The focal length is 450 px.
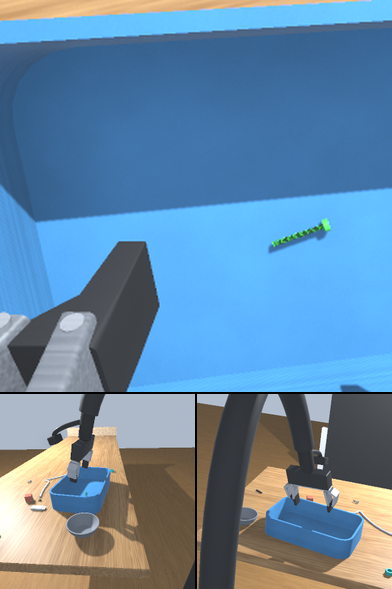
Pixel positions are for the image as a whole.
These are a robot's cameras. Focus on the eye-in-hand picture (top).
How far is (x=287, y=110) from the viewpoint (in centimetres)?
18.6

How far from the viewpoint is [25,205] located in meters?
0.207

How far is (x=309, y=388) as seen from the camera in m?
0.207

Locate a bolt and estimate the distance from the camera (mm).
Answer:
(303, 233), 198 mm

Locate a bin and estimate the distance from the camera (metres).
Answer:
(353, 149), 0.187 metres

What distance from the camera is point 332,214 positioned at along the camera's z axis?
0.647 ft

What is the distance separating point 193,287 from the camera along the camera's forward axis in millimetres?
216

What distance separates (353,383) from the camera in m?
0.203

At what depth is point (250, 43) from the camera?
0.588 feet

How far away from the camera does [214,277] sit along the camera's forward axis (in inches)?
8.39
